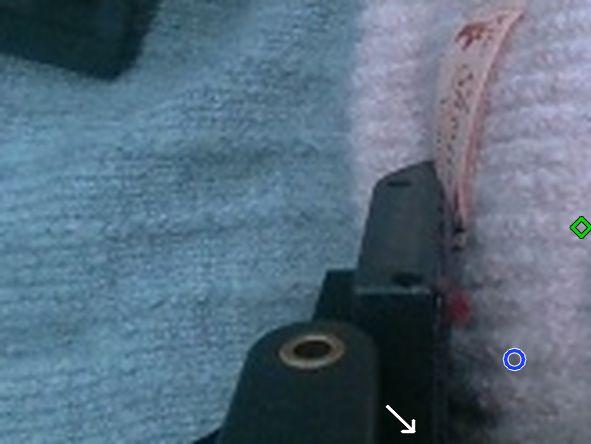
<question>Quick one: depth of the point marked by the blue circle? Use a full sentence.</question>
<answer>Measured from the camera, the point marked by the blue circle is 83 millimetres away.</answer>
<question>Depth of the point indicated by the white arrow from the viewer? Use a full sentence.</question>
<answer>Relative to the camera, the point indicated by the white arrow sits at a depth of 74 millimetres.</answer>
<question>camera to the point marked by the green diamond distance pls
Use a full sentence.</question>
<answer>In camera coordinates, the point marked by the green diamond has a depth of 82 millimetres.</answer>
